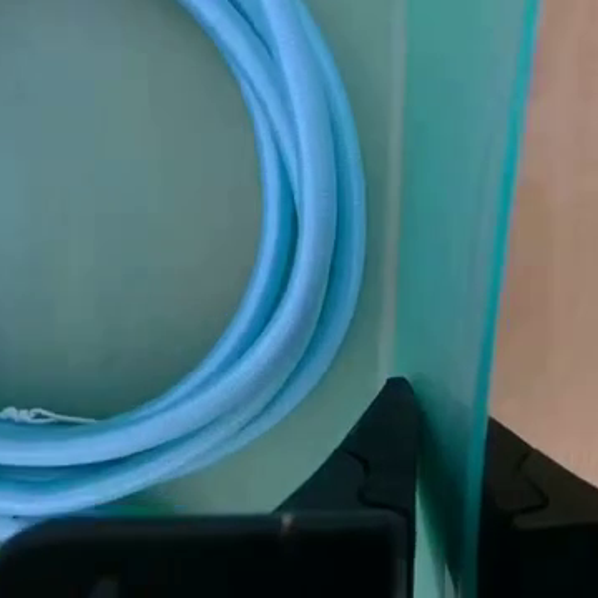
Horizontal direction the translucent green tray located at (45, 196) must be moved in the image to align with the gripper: right.
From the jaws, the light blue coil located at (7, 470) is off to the left as seen in the photo.
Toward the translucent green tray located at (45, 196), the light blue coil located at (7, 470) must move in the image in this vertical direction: up.
